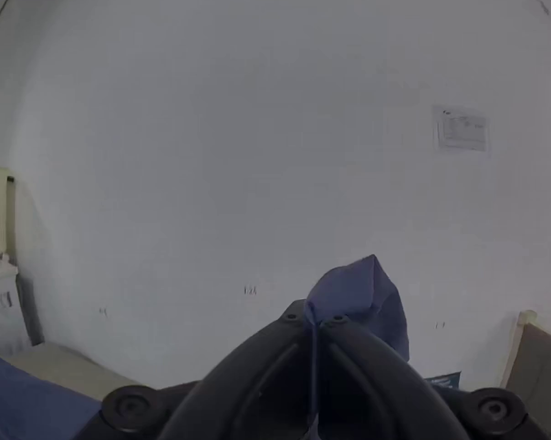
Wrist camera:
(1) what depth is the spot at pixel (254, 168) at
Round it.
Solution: 76 cm
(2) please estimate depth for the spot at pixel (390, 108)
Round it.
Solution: 68 cm
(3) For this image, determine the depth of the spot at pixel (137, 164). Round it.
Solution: 83 cm
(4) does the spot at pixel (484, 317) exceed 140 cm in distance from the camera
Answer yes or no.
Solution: no
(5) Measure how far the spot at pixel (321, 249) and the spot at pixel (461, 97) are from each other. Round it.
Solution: 69 cm
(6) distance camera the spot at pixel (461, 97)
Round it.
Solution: 63 cm
